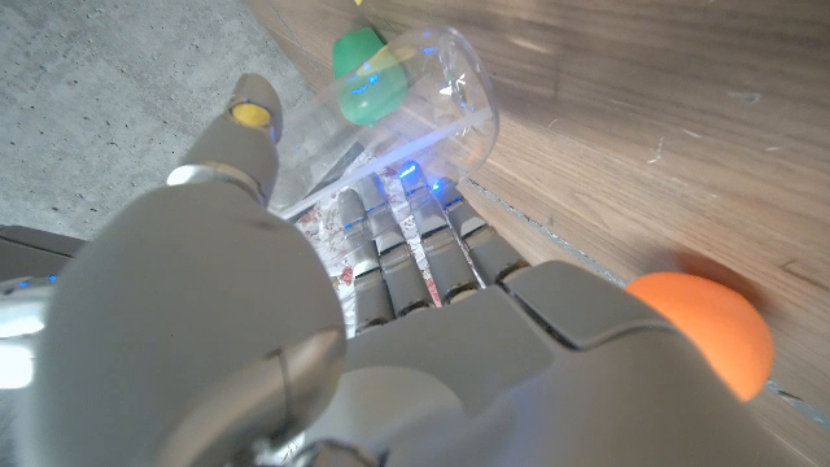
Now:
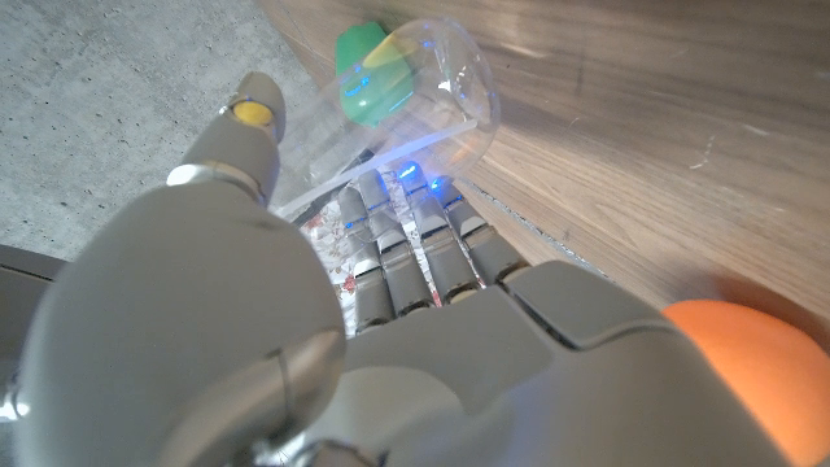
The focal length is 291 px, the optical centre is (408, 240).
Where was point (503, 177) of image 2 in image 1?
[492, 169]
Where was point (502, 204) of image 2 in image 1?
[492, 194]
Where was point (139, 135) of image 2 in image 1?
[128, 137]
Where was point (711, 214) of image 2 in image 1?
[666, 200]
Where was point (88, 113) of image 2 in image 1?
[76, 116]
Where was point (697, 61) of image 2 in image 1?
[645, 79]
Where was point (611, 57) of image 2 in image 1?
[580, 72]
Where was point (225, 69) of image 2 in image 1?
[212, 67]
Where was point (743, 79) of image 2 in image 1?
[679, 95]
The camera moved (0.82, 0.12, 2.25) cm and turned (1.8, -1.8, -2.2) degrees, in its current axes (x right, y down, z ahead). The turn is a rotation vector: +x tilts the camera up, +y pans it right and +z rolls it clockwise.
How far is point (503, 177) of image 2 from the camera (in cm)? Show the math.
Same point in image 1: (492, 169)
Lens distortion: small
Without the rotation = (492, 169) rotated by (-1.8, 1.8, 2.2) degrees = (504, 181)
Disparity in y = 181 − 177 = 4 px, too small to triangulate
Estimated depth ≈ 28.7 cm
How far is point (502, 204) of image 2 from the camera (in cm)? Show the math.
Same point in image 1: (492, 194)
Lens distortion: small
Without the rotation = (492, 194) rotated by (-1.8, 1.8, 2.2) degrees = (503, 206)
Disparity in y = 206 − 204 = 2 px, too small to triangulate
Estimated depth ≈ 34.1 cm
